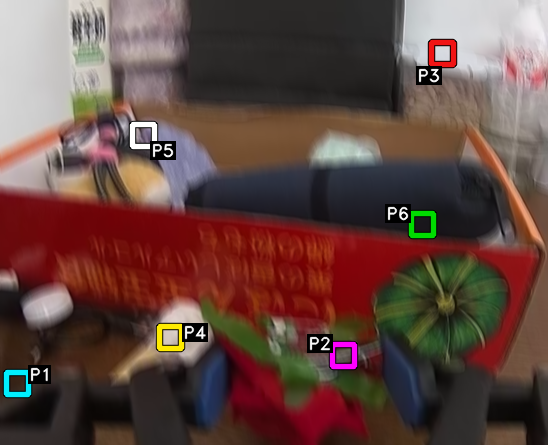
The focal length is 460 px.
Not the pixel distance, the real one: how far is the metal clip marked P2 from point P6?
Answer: 2.7 in
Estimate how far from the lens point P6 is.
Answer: 6.6 in
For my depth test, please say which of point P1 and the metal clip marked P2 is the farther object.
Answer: point P1
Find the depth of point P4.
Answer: 7.5 in
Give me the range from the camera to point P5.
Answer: 12.9 in
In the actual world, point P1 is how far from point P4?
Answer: 3.4 in
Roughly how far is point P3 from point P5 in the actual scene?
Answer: 14.3 in
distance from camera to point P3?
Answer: 19.3 in
